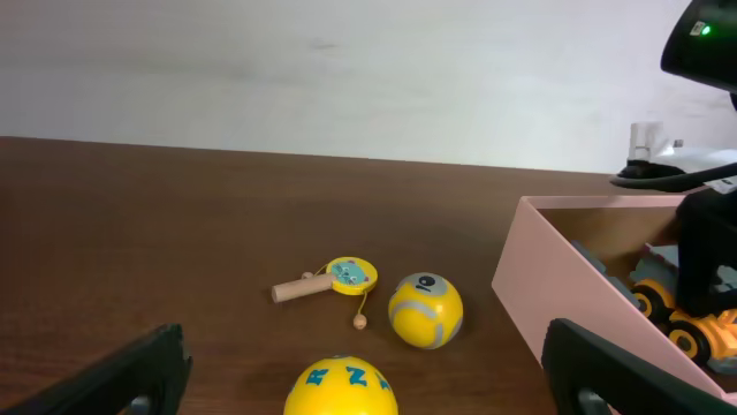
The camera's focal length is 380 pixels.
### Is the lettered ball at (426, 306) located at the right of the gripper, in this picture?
yes

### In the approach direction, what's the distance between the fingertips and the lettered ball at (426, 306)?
about 0.143m

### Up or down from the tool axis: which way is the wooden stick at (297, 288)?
down

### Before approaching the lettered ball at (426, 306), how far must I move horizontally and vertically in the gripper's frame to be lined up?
right 0.042m, down 0.112m

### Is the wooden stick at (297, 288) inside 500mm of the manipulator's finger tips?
yes

